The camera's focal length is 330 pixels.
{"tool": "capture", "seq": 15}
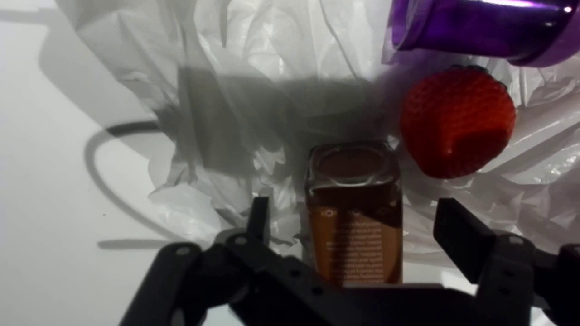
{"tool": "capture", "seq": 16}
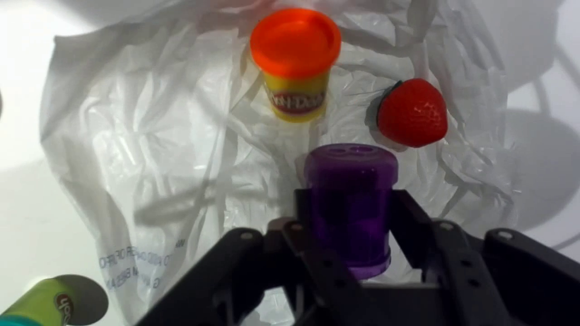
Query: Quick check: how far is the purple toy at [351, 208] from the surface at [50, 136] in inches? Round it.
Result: approximately 8 in
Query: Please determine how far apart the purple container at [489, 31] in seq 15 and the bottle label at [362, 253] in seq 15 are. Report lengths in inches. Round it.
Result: approximately 4 in
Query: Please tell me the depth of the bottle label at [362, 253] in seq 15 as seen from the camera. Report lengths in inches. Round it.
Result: approximately 6 in
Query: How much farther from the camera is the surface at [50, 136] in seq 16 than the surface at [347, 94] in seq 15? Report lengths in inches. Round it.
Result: 2 in
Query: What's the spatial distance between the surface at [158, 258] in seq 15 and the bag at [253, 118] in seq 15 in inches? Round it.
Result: approximately 3 in
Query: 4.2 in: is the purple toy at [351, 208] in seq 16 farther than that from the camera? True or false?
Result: true
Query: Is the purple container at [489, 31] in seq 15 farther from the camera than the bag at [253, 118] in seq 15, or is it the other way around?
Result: the bag
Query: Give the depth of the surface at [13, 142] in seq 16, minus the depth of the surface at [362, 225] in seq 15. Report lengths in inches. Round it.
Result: 3 in
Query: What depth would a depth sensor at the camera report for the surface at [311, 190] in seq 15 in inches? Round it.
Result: approximately 6 in
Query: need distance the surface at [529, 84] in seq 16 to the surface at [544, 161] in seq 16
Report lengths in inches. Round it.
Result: approximately 3 in
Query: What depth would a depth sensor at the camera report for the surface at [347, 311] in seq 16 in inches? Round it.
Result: approximately 3 in
